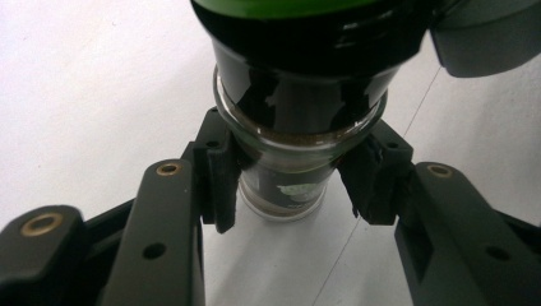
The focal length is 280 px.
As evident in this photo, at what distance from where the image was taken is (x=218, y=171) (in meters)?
0.06

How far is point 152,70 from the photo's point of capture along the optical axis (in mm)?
167

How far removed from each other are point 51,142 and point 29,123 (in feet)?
0.06

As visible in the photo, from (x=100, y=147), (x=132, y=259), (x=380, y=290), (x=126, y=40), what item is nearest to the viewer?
(x=132, y=259)

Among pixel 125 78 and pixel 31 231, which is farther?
pixel 125 78

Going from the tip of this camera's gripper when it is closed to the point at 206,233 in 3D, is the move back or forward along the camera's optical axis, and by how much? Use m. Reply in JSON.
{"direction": "forward", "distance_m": 0.019}

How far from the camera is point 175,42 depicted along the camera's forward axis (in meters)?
0.18

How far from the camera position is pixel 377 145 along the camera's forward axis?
6.4 cm

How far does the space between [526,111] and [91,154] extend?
242 millimetres

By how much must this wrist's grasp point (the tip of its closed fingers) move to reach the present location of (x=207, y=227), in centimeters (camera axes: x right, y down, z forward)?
(-3.4, 3.9, 2.0)

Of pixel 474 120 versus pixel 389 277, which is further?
pixel 474 120

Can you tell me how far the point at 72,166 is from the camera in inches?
5.51

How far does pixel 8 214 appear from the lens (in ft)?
0.42

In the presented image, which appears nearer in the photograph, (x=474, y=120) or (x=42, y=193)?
(x=42, y=193)

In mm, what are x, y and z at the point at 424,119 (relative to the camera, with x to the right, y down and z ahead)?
(86, -19, 155)

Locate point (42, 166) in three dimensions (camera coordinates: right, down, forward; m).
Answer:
(-0.116, 0.007, 0.140)

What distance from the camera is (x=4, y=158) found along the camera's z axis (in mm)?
141

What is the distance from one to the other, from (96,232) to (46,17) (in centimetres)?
21.3

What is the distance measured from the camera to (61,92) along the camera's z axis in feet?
0.52

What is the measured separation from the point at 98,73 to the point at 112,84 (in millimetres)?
14

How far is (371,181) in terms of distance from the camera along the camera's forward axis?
0.06 m

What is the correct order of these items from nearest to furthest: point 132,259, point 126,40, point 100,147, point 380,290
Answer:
point 132,259 → point 380,290 → point 100,147 → point 126,40

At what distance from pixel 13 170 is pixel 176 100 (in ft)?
0.29

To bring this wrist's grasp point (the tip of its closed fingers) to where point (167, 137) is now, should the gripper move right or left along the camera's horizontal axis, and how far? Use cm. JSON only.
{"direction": "left", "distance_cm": 6.0}

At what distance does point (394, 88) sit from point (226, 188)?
0.14 meters

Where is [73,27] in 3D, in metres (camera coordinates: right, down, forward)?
(-0.130, -0.083, 0.181)

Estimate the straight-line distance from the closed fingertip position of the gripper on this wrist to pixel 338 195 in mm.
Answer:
47
